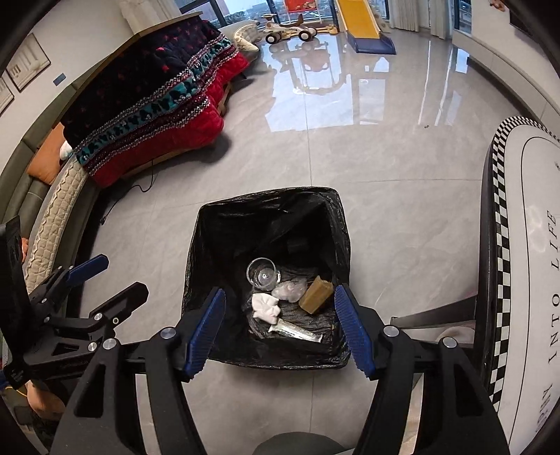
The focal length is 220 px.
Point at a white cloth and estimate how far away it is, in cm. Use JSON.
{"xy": [265, 305], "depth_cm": 53.4}
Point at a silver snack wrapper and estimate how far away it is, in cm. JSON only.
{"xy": [284, 327], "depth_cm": 50.4}
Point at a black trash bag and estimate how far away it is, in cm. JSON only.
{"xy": [296, 228], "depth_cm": 43.1}
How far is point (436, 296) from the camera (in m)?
0.452
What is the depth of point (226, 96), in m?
1.085
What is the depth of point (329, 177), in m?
0.692
